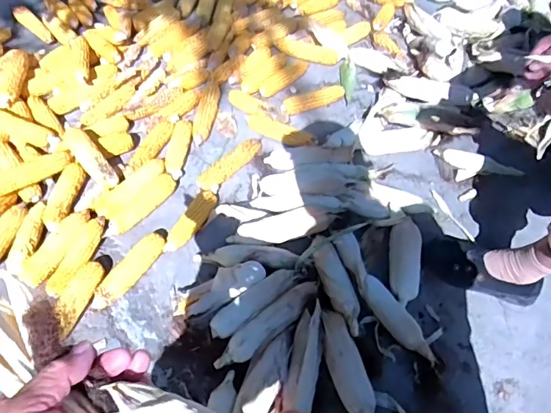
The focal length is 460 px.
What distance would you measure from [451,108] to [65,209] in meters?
1.043

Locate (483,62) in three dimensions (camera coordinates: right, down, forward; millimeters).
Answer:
(627, -436, 1388)

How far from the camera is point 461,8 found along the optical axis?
161.9 cm

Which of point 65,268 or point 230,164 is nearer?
point 65,268

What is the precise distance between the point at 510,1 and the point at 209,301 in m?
1.485

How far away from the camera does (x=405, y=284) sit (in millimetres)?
961

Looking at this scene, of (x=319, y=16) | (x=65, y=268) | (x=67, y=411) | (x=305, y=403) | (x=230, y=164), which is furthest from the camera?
(x=319, y=16)

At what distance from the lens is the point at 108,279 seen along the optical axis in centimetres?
93.8

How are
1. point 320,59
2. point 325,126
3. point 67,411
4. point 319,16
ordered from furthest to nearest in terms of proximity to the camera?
point 319,16 → point 320,59 → point 325,126 → point 67,411

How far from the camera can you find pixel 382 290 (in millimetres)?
936

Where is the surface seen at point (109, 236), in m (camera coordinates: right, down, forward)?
(-0.375, 0.069, 1.036)

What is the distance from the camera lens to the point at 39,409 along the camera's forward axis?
30.2 cm

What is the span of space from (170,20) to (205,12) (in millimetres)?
132

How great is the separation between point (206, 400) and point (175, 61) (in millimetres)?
1016

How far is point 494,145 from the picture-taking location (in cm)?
133.4

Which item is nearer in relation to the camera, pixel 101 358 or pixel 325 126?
pixel 101 358

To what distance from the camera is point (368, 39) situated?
1.555 m

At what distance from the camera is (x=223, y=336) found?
34.86 inches

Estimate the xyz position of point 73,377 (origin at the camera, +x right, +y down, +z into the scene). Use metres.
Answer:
(-0.146, 0.123, 0.331)

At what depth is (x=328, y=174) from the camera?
3.686 feet

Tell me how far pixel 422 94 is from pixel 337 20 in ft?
1.550

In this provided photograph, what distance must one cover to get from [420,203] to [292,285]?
1.225 ft

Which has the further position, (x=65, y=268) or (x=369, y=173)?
(x=369, y=173)
